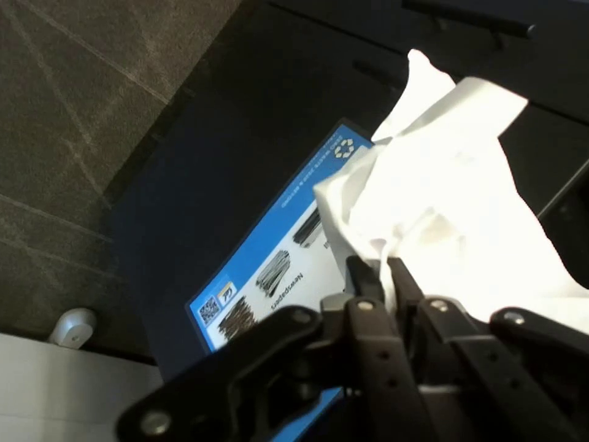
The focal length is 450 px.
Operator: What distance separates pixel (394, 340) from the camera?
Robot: 10.4 centimetres
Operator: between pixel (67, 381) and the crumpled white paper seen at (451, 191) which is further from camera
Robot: pixel (67, 381)
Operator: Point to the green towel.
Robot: can't see any green towel
